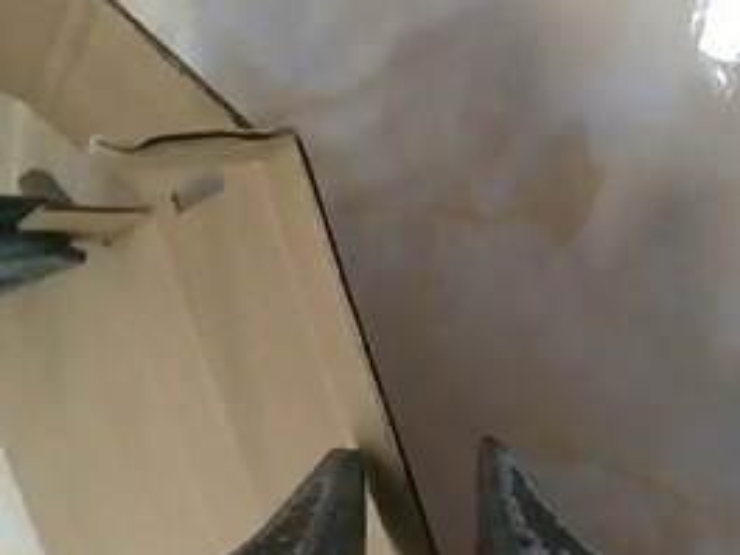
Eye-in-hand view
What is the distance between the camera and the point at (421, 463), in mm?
About 207 millimetres from the camera.

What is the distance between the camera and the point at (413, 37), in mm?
About 190 millimetres from the camera.

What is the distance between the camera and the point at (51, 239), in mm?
About 230 millimetres from the camera.

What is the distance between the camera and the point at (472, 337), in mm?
About 190 millimetres from the camera.

